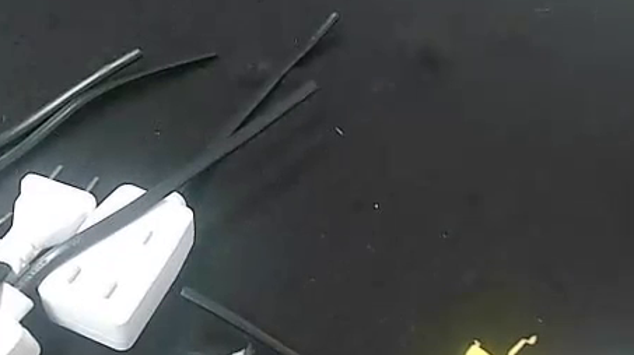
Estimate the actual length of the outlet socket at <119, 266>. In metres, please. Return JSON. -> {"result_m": 0.049}
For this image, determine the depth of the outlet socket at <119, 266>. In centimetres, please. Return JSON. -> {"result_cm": 19.4}
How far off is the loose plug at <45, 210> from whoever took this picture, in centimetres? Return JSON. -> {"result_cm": 20.1}
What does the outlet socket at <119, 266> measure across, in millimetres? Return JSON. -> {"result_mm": 28}
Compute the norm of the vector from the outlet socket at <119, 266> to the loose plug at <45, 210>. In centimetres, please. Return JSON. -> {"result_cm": 3.1}
